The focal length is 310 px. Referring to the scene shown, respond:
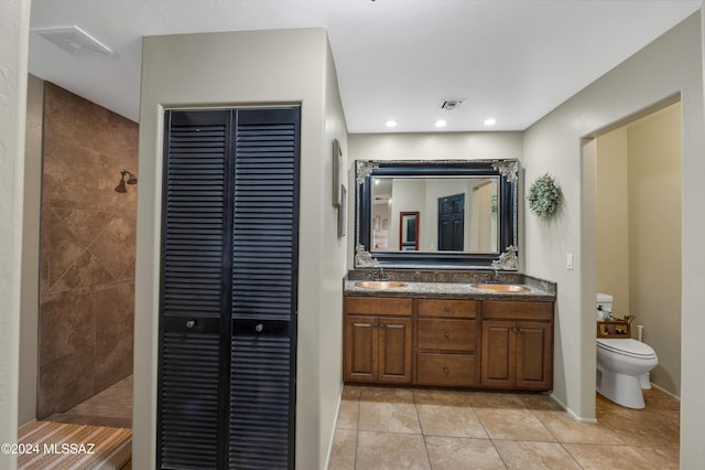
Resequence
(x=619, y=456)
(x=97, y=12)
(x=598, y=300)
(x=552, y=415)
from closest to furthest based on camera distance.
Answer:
(x=97, y=12)
(x=619, y=456)
(x=552, y=415)
(x=598, y=300)

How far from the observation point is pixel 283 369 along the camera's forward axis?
1652 mm

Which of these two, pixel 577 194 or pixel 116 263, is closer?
pixel 577 194

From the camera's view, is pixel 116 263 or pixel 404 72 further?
pixel 116 263

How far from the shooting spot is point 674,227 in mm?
2758

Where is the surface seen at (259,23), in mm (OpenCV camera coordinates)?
(-498, -1129, 1646)

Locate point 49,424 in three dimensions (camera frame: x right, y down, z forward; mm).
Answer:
(-2099, 1307, 2127)

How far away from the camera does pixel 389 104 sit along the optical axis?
2658 millimetres

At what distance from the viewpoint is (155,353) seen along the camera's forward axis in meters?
1.70

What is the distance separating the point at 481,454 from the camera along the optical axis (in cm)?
202

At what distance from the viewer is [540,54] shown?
1.94 metres

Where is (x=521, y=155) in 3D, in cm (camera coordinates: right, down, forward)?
(181, -86, 330)

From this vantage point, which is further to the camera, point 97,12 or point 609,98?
point 609,98

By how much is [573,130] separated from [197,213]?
9.26 feet

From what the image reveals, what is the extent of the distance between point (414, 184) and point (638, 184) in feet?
7.21

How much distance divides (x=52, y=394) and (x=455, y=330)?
323 centimetres

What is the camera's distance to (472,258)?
11.0 ft

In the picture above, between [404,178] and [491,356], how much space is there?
197 centimetres

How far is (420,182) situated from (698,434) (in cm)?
265

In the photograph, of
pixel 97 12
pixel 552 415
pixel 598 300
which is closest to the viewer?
pixel 97 12

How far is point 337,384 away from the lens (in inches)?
97.7

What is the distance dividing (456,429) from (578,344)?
1154 mm

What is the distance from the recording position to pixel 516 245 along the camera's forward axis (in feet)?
10.8
